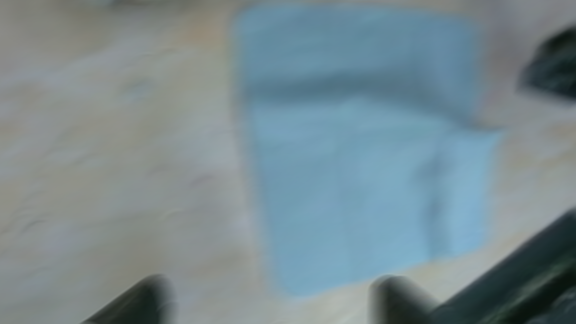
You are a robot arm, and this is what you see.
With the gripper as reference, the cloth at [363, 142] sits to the right.
